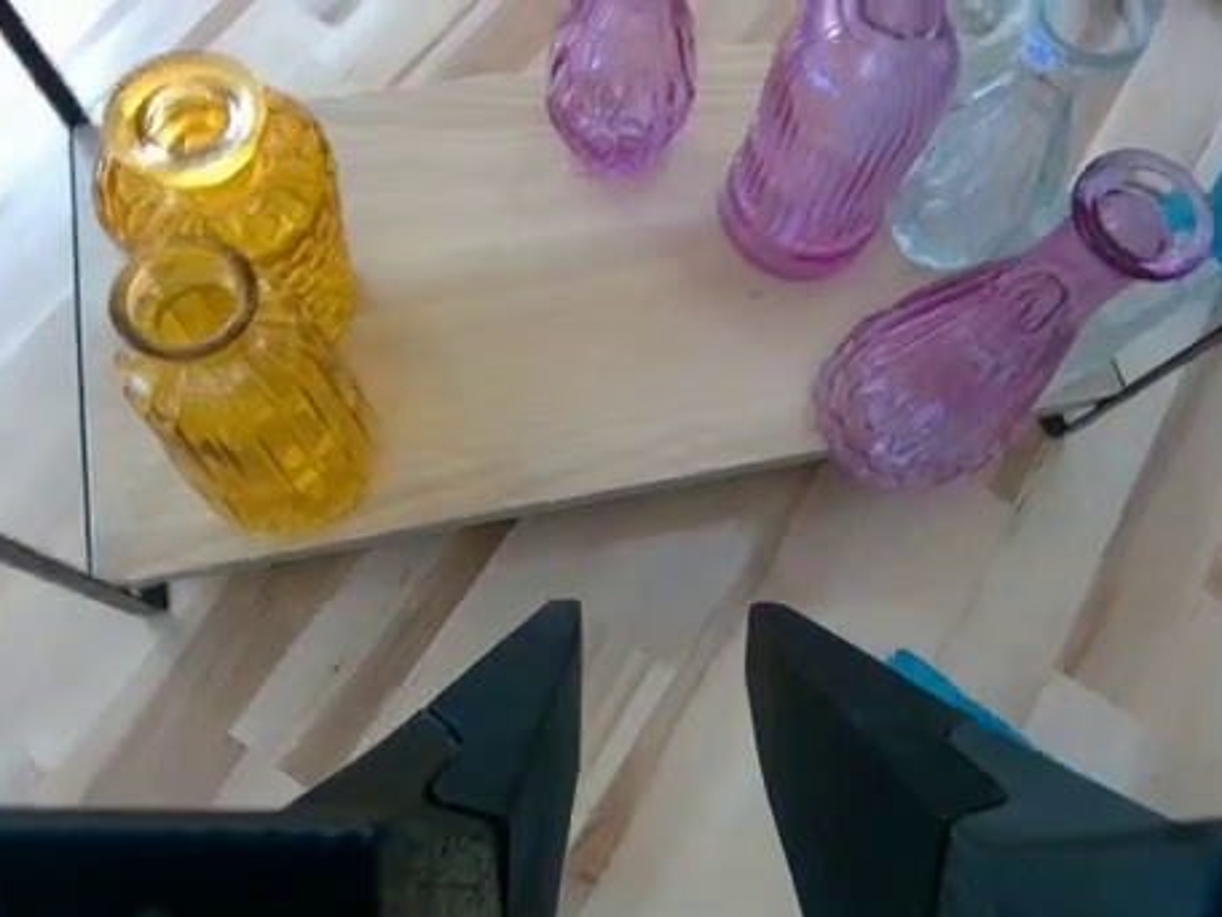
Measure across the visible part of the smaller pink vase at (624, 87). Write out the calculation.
True size ≈ 5.2 cm
Edge pixels: (550, 87), (692, 87)
Apparent size = 692 - 550 = 142 px
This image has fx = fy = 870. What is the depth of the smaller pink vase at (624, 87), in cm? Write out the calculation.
Depth = focal length × true size / apparent size = 870 × 5.2 / 142 = 31.9 cm
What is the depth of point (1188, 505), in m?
0.39
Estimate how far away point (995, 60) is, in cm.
28.8
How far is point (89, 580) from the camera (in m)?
0.29
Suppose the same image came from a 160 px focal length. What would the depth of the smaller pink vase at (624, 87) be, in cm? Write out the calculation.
Depth = focal length × true size / apparent size = 160 × 5.2 / 142 = 5.9 cm
